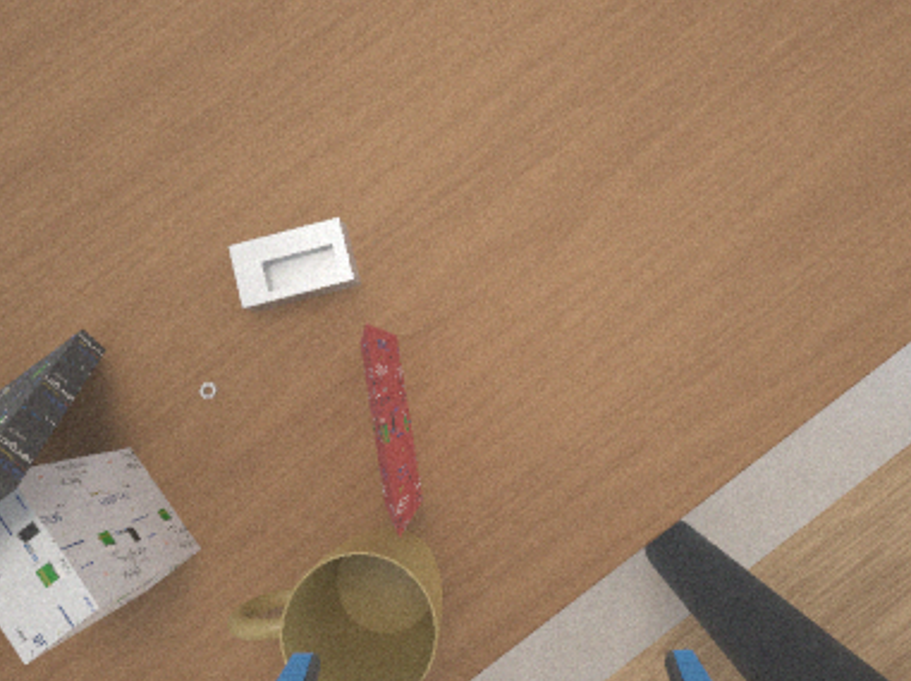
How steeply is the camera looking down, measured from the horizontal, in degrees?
85 degrees
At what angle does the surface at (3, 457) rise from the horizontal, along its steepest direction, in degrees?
90 degrees
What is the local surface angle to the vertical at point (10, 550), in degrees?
90 degrees
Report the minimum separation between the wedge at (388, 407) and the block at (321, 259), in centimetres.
4 centimeters
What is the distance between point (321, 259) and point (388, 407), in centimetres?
12 centimeters
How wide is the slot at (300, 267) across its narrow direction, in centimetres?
2 centimeters
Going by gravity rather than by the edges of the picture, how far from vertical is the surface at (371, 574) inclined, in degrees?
90 degrees
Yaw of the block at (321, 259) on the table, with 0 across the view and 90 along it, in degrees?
14 degrees
